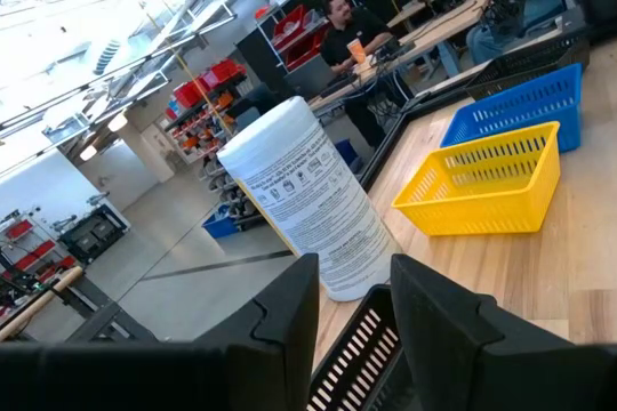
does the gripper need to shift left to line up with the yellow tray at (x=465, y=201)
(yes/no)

No.

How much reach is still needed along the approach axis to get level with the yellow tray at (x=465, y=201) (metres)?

0.232m.

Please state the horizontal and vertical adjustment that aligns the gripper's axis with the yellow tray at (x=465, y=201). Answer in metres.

0.123m to the right / 0.057m down.

